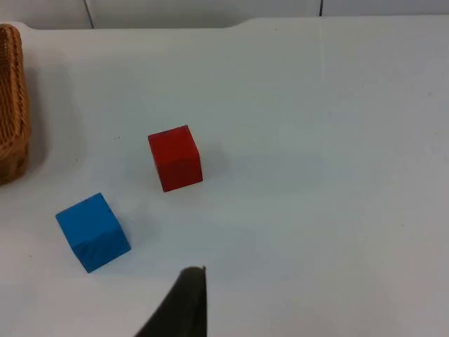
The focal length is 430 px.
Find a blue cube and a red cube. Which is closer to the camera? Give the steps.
Blue cube: pixel (89, 225), depth ≈ 41.8 cm
Red cube: pixel (175, 152), depth ≈ 47.2 cm
Compare the depths: 41.8 < 47.2
Answer: blue cube
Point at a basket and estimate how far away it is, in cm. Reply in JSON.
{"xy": [15, 110], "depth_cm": 51.0}
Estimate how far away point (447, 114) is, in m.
0.550
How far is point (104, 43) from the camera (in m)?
0.704
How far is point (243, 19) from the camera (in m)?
0.732
